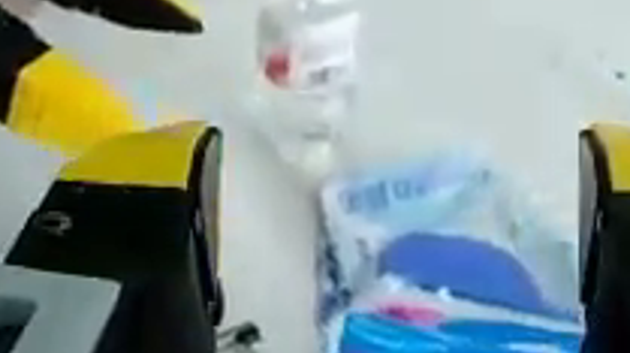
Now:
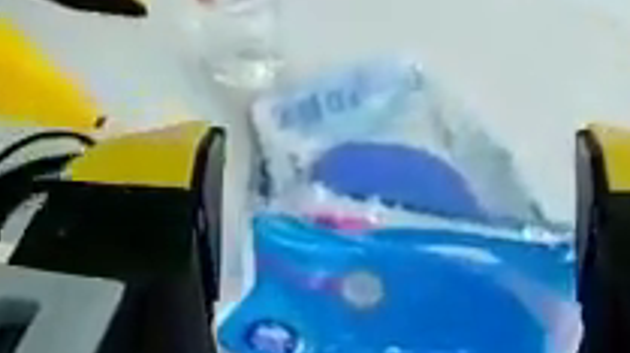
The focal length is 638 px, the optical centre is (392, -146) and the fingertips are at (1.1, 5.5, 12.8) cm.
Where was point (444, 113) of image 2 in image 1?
[510, 207]
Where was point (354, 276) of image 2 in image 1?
out of view
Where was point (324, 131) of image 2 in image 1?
[390, 218]
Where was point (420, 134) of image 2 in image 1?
[485, 227]
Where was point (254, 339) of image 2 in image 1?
out of view
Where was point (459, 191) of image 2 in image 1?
[524, 284]
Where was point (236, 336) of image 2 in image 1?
out of view
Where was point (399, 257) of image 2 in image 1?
out of view
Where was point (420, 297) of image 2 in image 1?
out of view
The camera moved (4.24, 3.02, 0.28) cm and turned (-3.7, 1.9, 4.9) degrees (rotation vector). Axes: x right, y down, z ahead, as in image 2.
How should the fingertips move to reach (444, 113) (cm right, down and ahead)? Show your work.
Same point in image 1: (510, 207)
Lens distortion: too large to triangulate
Depth ≈ 33.0 cm
Right of the camera ≈ 2.9 cm
Down from the camera ≈ 14.2 cm
Offset = (right, down, depth) − fingertips = (2.9, 14.2, 33.0) − (1.1, 5.5, 12.8) = (1.8, 8.7, 20.2) cm
Between the fingers? no
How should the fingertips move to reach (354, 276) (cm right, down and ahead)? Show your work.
Same point in image 1: out of view, so can't triangulate
Depth ≈ 20.4 cm
Right of the camera ≈ -1.5 cm
Down from the camera ≈ 16.1 cm
Offset = (right, down, depth) − fingertips = (-1.5, 16.1, 20.4) − (1.1, 5.5, 12.8) = (-2.6, 10.6, 7.6) cm
Between the fingers? no
